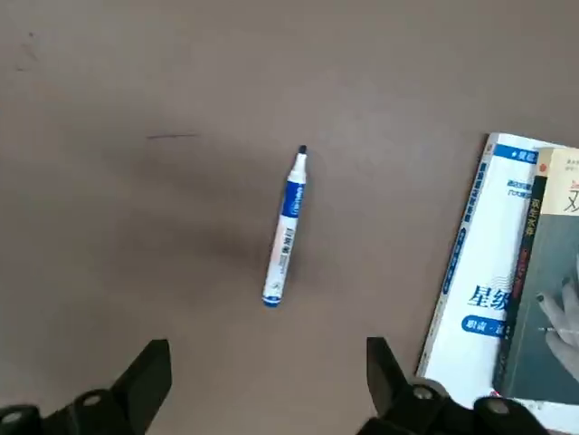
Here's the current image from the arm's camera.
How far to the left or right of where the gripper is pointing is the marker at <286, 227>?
Just about 5 mm to the right.

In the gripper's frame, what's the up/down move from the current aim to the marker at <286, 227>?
You need 33 mm up.

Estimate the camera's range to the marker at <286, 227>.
About 284 mm.

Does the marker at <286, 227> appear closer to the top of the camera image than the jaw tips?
Yes.

